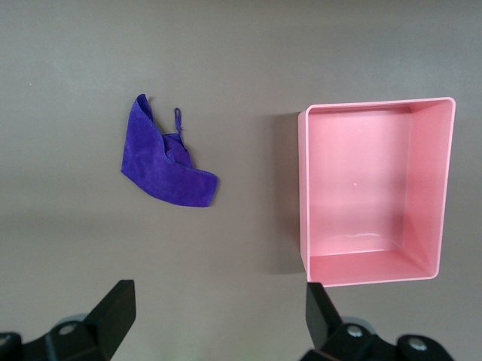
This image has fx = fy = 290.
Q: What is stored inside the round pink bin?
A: The pink bin is rectangular, and it is empty.
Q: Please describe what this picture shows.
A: A crumpled purple-blue cloth with a small loop lies on a grey surface to the left of an empty pink rectangular bin, with two black gripper parts visible at the bottom edge.
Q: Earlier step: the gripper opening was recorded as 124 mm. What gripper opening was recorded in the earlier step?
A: The recorded gripper opening was 124 mm.
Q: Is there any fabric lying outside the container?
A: Yes, there is.
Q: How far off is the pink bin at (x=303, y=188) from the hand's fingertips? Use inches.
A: 15.4 inches.
